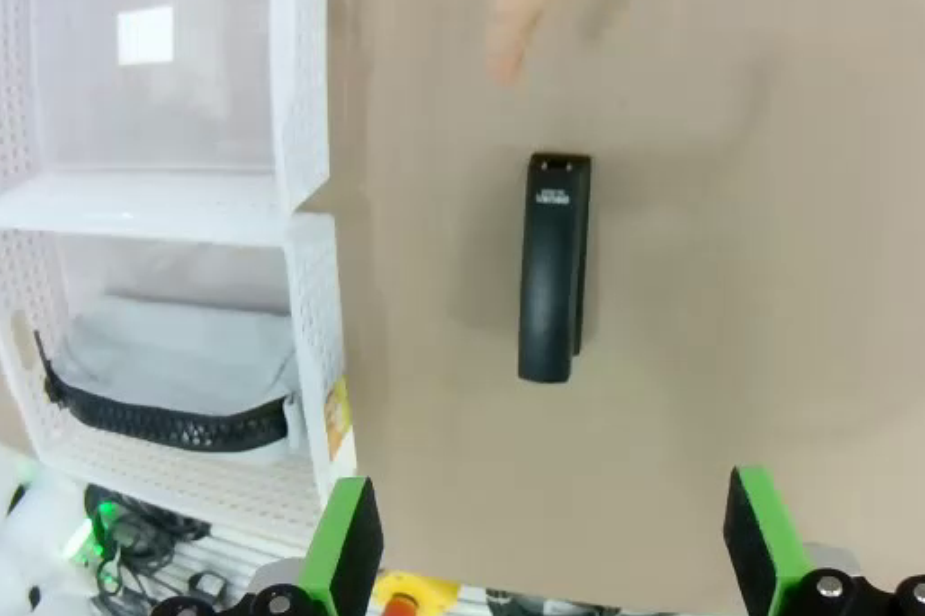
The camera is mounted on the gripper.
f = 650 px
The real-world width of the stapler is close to 3.3 centimeters.
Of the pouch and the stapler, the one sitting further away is the pouch.
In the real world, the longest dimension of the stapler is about 12.1 centimeters.
